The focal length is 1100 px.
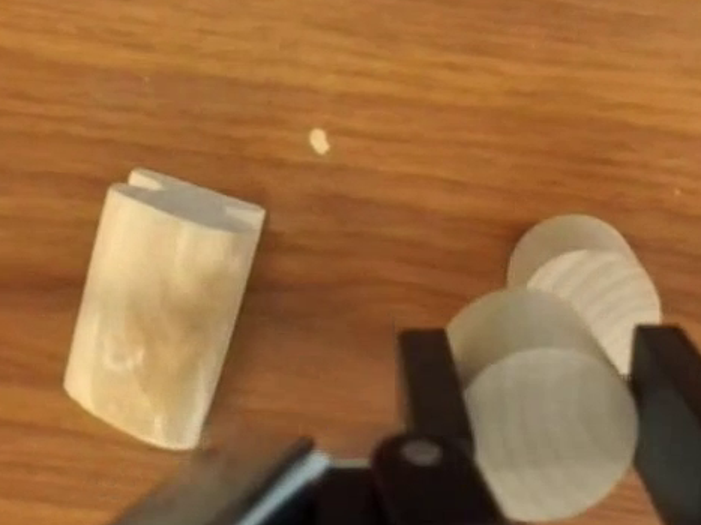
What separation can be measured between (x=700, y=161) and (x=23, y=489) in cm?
18.3

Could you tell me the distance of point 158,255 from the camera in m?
0.230

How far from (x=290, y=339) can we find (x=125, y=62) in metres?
0.075

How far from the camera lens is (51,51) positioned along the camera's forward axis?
250mm

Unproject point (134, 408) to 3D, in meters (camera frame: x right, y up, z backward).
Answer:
(-0.047, -0.032, -0.238)

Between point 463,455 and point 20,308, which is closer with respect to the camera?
point 463,455

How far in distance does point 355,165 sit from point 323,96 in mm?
17

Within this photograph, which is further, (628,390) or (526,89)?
(526,89)

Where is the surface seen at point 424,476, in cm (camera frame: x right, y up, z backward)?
(0.8, -2.4, -12.1)

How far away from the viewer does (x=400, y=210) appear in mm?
253

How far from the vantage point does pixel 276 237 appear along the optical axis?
0.845 feet

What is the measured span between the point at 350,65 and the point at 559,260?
6.4 centimetres

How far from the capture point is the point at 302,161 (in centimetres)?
25.2

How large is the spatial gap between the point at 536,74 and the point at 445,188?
0.106ft

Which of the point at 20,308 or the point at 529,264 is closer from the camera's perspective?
the point at 529,264

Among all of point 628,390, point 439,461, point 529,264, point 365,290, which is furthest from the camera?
point 365,290

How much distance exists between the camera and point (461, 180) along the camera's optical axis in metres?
0.250

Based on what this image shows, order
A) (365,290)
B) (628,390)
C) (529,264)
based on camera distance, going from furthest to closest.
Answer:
(365,290) > (529,264) > (628,390)

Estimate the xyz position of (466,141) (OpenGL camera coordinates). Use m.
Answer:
(0.026, 0.027, -0.248)

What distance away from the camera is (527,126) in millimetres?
246

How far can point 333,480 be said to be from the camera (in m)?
0.132

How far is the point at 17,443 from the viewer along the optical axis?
0.277 m

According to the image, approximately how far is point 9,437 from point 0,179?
0.066m
